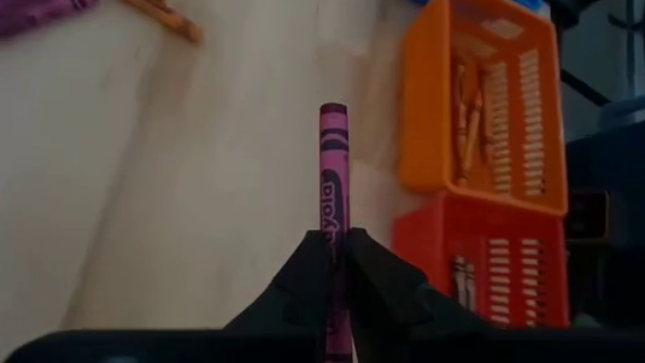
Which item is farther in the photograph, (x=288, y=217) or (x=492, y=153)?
(x=492, y=153)

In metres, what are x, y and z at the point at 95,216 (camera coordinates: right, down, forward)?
(-0.116, 0.018, 0.193)

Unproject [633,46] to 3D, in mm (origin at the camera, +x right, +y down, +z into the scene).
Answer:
(1727, -751, 2239)

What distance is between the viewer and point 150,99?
8.45 inches

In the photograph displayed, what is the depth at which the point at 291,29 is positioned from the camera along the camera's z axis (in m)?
0.27

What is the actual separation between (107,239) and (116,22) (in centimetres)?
12.0

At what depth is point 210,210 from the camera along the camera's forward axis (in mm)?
221

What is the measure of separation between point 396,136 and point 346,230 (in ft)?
0.65

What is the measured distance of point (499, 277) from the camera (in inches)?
11.62

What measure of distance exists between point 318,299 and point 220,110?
7.40 inches

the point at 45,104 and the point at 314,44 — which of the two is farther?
the point at 314,44

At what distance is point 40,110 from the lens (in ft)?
0.62

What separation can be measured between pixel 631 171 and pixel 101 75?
45.36 inches

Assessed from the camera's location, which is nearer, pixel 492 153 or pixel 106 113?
pixel 106 113

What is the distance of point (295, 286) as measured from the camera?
2.80 inches

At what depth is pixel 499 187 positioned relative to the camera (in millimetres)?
316

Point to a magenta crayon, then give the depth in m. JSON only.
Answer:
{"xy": [333, 180], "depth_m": 0.109}

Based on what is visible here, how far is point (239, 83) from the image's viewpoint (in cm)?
24.2
